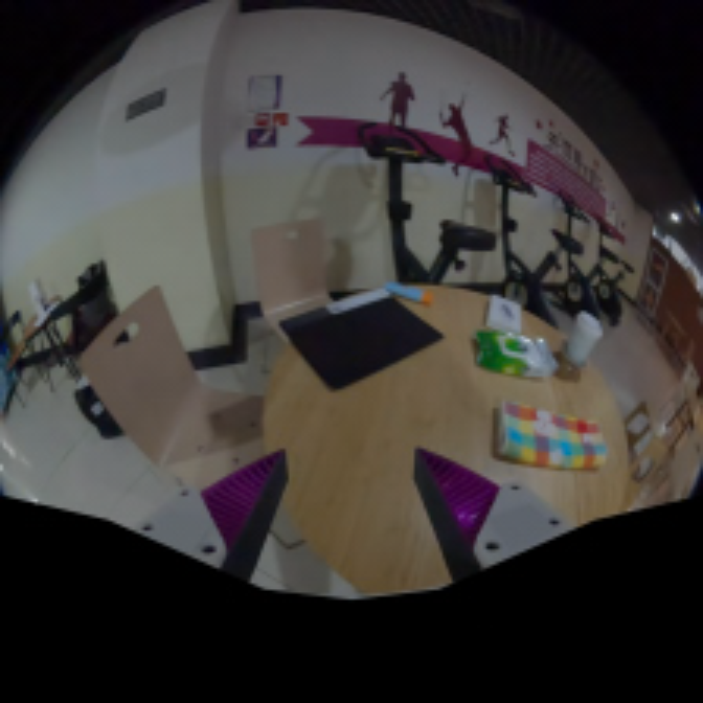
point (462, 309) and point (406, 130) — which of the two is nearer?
point (462, 309)

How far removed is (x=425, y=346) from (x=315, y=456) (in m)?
0.36

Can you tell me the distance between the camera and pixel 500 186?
196.7 centimetres

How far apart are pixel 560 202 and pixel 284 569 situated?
13.479 feet

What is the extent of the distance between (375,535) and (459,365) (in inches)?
15.78

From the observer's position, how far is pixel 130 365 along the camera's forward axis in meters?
0.59

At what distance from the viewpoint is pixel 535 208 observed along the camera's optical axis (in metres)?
2.18

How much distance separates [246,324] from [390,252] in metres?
1.31

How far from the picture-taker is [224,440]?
30.97 inches

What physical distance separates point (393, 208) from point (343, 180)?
0.52 meters

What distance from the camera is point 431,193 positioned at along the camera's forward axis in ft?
6.21

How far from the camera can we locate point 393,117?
1406mm

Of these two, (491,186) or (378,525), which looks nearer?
(378,525)

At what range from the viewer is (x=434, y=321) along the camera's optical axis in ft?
2.31

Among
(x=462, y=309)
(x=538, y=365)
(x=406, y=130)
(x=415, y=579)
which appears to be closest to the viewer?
(x=415, y=579)

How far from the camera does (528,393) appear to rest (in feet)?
1.67

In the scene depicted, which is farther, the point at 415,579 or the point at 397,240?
the point at 397,240

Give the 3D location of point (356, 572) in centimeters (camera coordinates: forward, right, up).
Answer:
(25.8, 0.5, -27.8)

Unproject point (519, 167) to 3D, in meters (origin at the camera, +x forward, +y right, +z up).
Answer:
(1.860, 1.670, 1.820)

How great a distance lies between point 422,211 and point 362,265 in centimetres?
67.6

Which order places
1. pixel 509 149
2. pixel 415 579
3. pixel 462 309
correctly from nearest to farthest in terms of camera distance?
1. pixel 415 579
2. pixel 462 309
3. pixel 509 149

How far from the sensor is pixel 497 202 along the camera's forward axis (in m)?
2.08

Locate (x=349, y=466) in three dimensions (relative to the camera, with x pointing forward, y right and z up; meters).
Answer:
(0.384, -0.003, -0.172)
